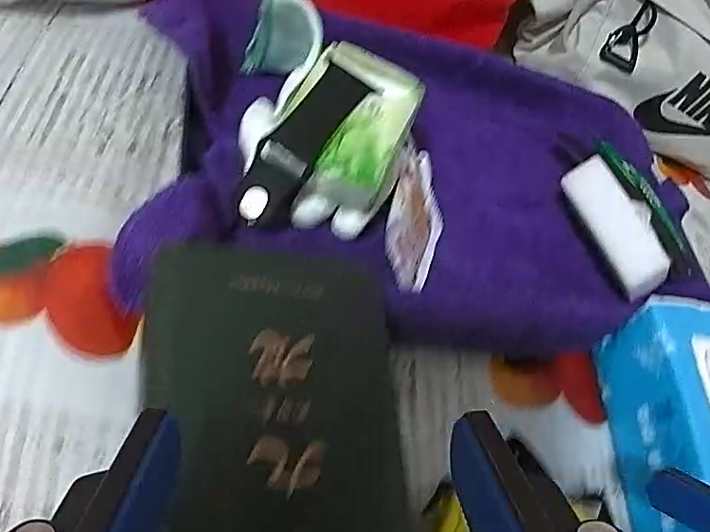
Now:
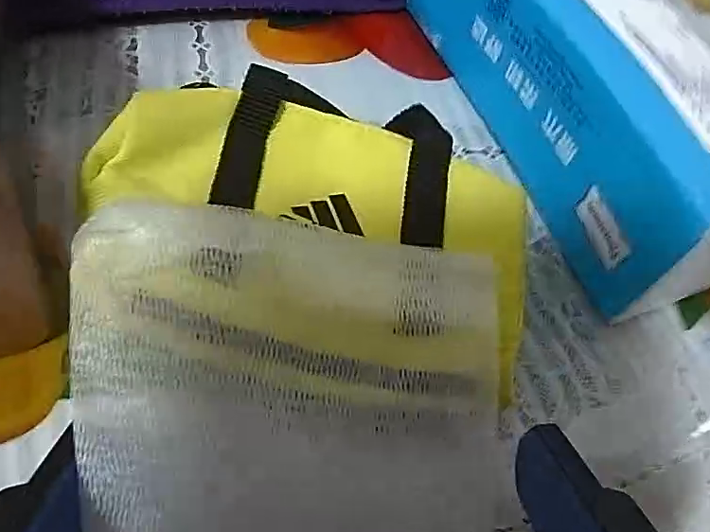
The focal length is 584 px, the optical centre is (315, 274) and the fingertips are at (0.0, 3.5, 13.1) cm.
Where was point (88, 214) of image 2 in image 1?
out of view
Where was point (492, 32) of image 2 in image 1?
[652, 423]
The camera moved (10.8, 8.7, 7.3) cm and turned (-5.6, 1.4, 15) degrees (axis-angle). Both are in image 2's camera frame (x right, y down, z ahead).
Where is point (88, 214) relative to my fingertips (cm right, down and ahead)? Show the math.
Same point in image 1: out of view, so can't triangulate
Estimated depth ≈ 11.4 cm
Right of the camera ≈ -4.7 cm
Down from the camera ≈ -1.2 cm
From the fingertips = (right, down, depth) − fingertips = (-4.7, -1.2, 11.4) − (0.0, 3.5, 13.1) = (-4.7, -4.7, -1.7) cm
If I closed now, would that point be between the fingertips? no
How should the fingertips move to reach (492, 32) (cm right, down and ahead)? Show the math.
Same point in image 1: (652, 423)
Lens distortion: too large to triangulate
Estimated depth ≈ 17.9 cm
Right of the camera ≈ 6.0 cm
Down from the camera ≈ -8.2 cm
From the fingertips = (right, down, depth) − fingertips = (6.0, -8.2, 17.9) − (0.0, 3.5, 13.1) = (6.0, -11.7, 4.8) cm
If I closed now, would that point be between the fingertips? no
